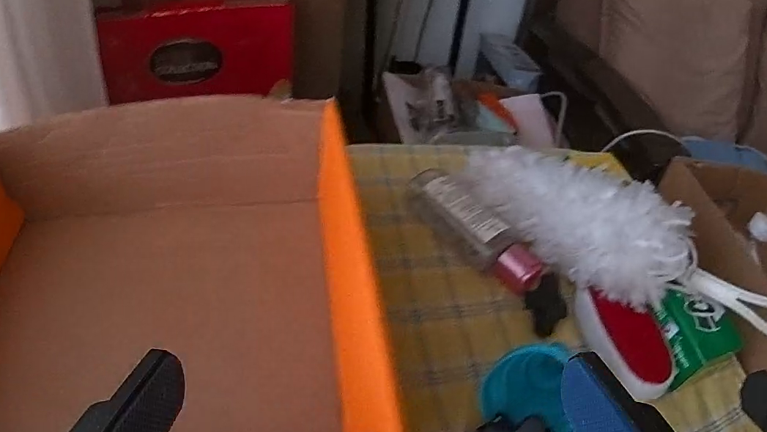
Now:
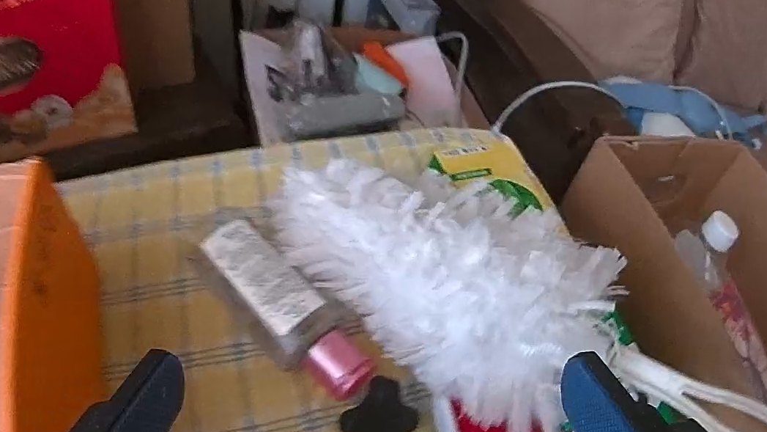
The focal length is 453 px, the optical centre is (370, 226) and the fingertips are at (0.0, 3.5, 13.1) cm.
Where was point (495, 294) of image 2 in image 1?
[622, 212]
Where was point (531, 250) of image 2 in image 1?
[641, 191]
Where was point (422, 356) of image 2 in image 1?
[576, 257]
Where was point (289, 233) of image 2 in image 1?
[483, 186]
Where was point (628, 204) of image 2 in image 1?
[696, 199]
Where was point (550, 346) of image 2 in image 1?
[656, 243]
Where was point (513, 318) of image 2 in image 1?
[633, 226]
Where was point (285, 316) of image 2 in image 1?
[486, 231]
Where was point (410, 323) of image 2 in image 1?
[571, 232]
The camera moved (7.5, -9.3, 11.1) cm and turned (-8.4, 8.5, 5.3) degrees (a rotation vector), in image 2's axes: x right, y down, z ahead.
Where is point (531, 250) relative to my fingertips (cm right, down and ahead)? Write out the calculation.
Match in image 1: (641, 191)
Lens distortion: too large to triangulate
Estimated depth ≈ 19.2 cm
Right of the camera ≈ 7.1 cm
Down from the camera ≈ 1.1 cm
From the fingertips = (right, down, depth) − fingertips = (7.1, 1.1, 19.2) − (0.0, 3.5, 13.1) = (7.1, -2.4, 6.1) cm
Between the fingers? no
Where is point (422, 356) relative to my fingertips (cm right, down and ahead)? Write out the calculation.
Match in image 1: (576, 257)
Lens distortion: large, but it has little effect on this depth
Corrected for the turn = (576, 257) rotated by (8.4, -8.5, -5.3) degrees = (499, 175)
Parallax in y = 175 − 356 = -181 px
Pixels from centre = 175 − 226 = -51 px
Depth = (focal length × move down − pixels from centre × move ahead) ÷ parallax = (453 × (-9.3) − (-51) × 11.1) ÷ (-181) = (-4212.9 − (-566.1)) ÷ (-181) = -3646.8 ÷ (-181) = 20.1 cm
Right of the camera ≈ 2.4 cm
Down from the camera ≈ 6.0 cm
From the fingertips = (right, down, depth) − fingertips = (2.4, 6.0, 20.1) − (0.0, 3.5, 13.1) = (2.4, 2.5, 7.0) cm
Between the fingers? no
